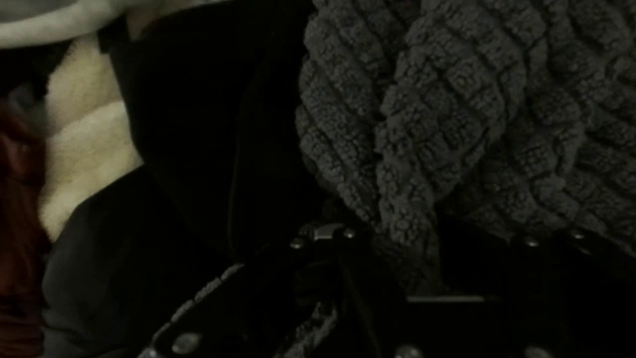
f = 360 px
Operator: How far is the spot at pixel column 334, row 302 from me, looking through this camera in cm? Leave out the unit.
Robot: 12.3
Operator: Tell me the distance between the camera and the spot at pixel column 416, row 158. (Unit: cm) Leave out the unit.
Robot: 12.8
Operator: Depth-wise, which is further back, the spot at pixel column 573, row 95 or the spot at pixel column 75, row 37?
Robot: spot at pixel column 75, row 37
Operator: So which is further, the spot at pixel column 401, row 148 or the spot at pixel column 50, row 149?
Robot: spot at pixel column 50, row 149
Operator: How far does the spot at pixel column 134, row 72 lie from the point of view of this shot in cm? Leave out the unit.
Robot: 17.7
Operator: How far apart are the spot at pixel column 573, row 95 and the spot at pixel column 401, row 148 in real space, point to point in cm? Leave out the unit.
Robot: 6.6
